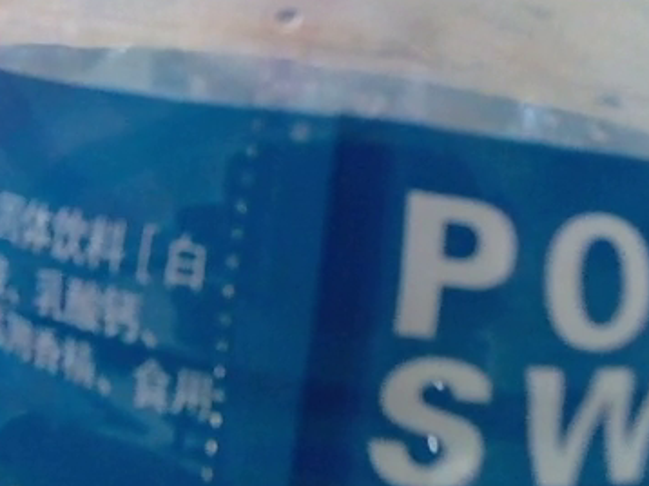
depth reading for the blue-labelled Pocari Sweat bottle @ 343,321: 2.1 in
3D dist the blue-labelled Pocari Sweat bottle @ 343,321 to point 628,300: 1.1 in
point 222,476 depth: 2.1 in
point 289,225 depth from viewpoint: 2.1 in
Euclidean distance point 73,260 to point 222,476: 0.8 in
